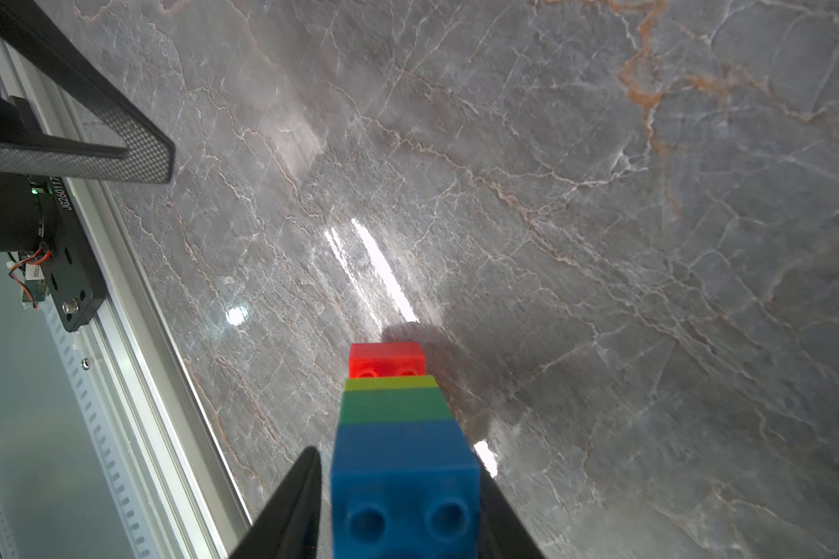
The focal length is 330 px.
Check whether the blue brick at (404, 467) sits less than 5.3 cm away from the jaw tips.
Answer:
Yes
